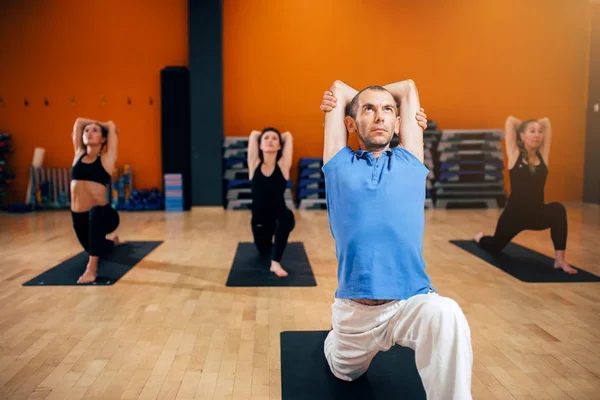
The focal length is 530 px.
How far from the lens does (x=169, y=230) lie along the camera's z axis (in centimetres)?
549

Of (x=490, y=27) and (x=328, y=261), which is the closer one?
(x=328, y=261)

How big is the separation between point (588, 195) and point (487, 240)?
13.6 feet

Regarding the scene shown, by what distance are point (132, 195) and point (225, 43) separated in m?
2.47

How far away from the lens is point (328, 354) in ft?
6.63

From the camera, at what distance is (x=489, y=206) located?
7258 mm

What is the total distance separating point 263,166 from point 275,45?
3916 mm

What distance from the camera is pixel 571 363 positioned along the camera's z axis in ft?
7.18

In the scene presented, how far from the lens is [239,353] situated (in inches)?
90.9

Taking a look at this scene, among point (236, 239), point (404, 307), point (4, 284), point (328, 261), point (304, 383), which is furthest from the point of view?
point (236, 239)

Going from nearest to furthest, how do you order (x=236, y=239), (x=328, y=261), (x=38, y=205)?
(x=328, y=261), (x=236, y=239), (x=38, y=205)

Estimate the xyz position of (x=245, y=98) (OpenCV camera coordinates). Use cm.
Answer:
(-77, -144, 746)

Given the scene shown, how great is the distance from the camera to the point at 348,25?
24.4 ft

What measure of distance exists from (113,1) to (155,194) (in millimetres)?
2703

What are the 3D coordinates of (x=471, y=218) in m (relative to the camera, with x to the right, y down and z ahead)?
(2.07, 0.22, 6.35)

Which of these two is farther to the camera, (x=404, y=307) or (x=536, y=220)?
(x=536, y=220)

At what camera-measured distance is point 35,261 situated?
4.03 m

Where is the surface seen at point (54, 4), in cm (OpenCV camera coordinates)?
(-333, -265, 714)

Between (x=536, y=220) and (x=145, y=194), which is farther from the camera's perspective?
(x=145, y=194)

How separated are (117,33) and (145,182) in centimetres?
208

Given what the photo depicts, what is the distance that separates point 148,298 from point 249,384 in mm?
1317

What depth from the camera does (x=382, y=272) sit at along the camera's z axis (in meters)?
1.62

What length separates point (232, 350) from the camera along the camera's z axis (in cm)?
234
